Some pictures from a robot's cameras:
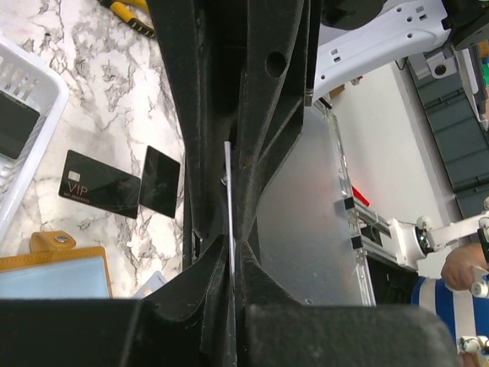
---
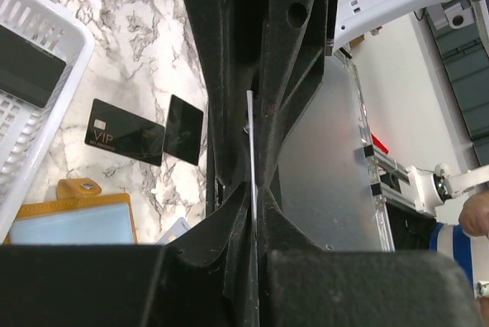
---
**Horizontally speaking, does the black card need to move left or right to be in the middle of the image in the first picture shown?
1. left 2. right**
2

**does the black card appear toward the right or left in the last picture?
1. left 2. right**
1

